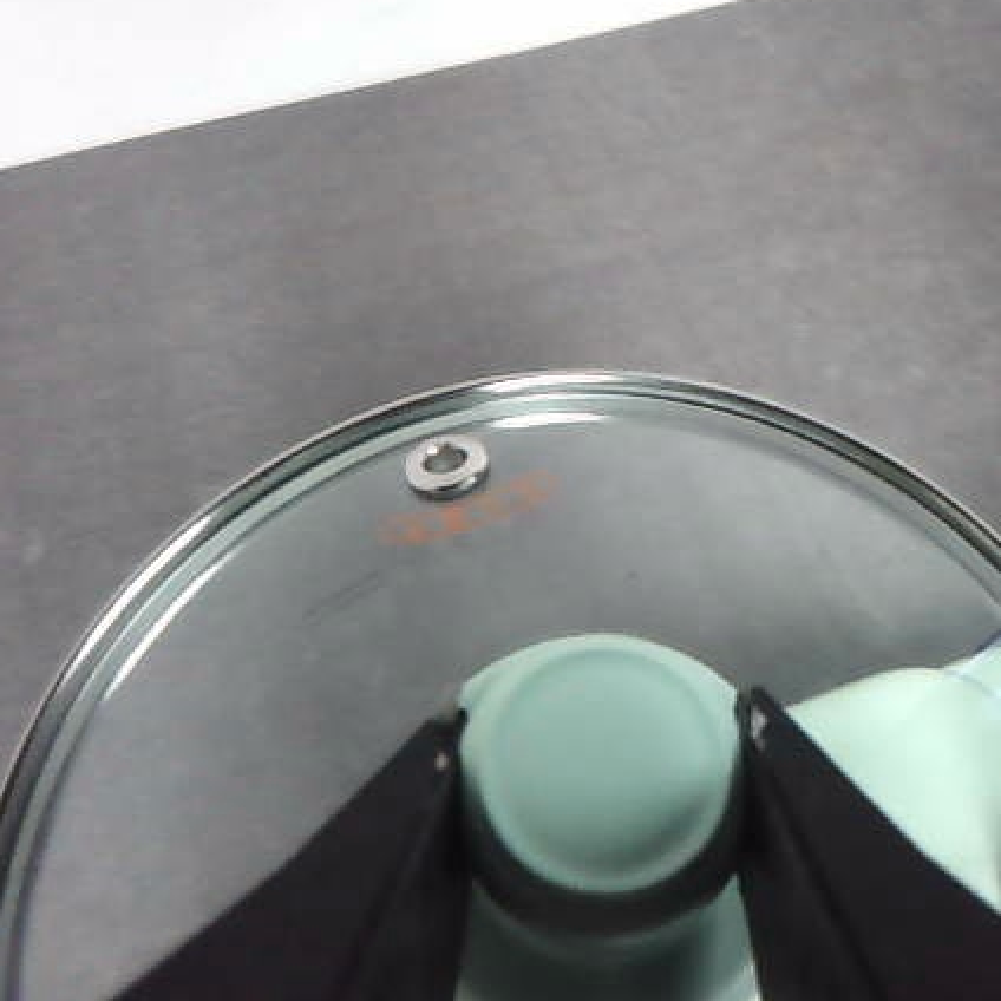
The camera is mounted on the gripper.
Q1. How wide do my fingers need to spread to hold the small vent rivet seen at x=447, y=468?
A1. 13 millimetres

